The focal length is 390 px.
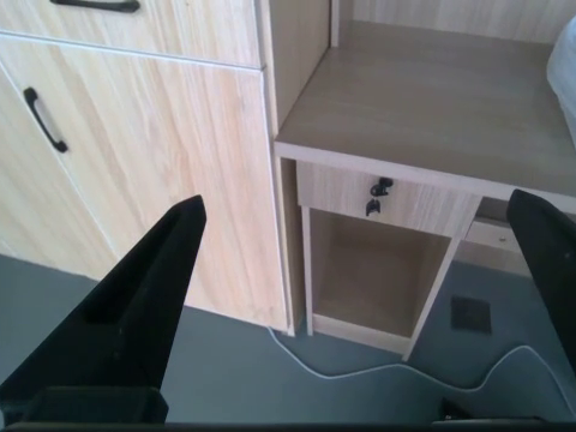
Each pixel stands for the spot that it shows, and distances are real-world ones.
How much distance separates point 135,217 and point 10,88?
0.269 meters

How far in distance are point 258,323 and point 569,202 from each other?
2.226ft

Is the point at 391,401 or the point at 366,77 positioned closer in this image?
the point at 366,77

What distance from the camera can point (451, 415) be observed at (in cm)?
83.8

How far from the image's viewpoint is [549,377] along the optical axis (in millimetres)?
868

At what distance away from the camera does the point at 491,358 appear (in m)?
0.902

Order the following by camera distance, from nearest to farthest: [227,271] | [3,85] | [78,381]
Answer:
[78,381], [3,85], [227,271]

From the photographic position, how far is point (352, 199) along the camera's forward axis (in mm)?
572

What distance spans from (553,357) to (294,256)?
0.692 metres

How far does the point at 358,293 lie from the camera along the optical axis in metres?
0.918

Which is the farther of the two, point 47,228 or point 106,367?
point 47,228

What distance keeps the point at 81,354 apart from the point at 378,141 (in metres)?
0.495

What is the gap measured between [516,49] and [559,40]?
0.358 ft

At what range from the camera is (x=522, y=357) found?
0.899 m

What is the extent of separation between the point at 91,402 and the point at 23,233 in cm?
104.4

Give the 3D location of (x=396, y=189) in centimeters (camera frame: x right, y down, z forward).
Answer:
(14.9, -3.7, 53.3)

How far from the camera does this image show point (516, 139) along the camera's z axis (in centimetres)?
52.1

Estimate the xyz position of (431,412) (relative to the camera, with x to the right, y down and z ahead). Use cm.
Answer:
(31.7, 43.5, 84.4)

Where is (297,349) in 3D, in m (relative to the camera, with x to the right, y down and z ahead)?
(0.022, 0.322, 0.944)

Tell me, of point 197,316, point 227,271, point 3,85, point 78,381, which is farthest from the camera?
point 197,316

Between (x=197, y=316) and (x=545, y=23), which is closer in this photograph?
(x=545, y=23)

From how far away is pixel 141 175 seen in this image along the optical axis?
0.664 m

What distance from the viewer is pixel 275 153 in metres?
0.545
